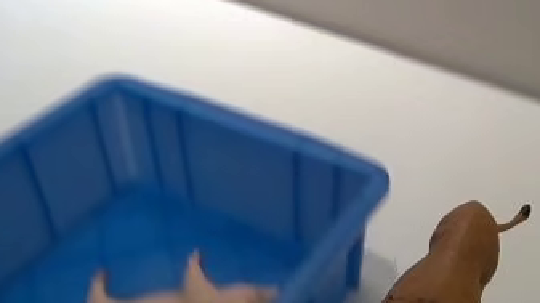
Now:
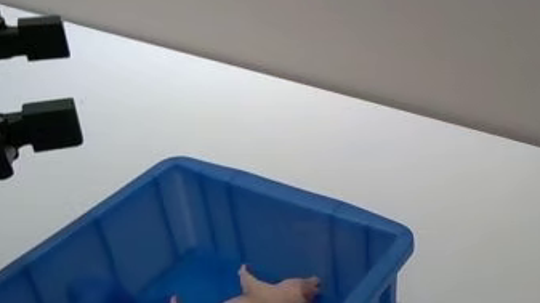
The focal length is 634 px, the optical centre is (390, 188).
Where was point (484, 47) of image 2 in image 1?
out of view
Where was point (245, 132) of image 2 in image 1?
[191, 55]
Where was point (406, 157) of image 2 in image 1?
[368, 93]
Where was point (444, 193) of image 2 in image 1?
[409, 133]
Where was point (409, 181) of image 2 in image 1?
[372, 119]
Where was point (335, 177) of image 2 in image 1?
[292, 110]
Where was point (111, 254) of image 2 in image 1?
[39, 184]
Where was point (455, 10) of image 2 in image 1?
out of view
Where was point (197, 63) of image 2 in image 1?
out of view
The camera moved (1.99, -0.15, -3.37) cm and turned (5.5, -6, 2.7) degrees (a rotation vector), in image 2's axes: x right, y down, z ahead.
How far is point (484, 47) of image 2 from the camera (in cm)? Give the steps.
In image 1: out of view, so can't triangulate
Depth by eye ~ 54.8 cm
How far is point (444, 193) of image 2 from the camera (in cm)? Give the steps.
In image 1: (409, 133)
Lens distortion: small
Without the rotation = (409, 133) rotated by (-5.5, 6, -2.7) degrees = (475, 191)
Shift in x = 475 - 444 = 31 px
Pixels from centre = 475 - 390 = 85 px
Depth = (focal length * move right - pixels from centre * move ahead) / shift = (634 * 1.99 - 85 * (-3.37)) / 31 = (1261.66 - (-286.45)) / 31 = 1548.11 / 31 = 49.9 cm
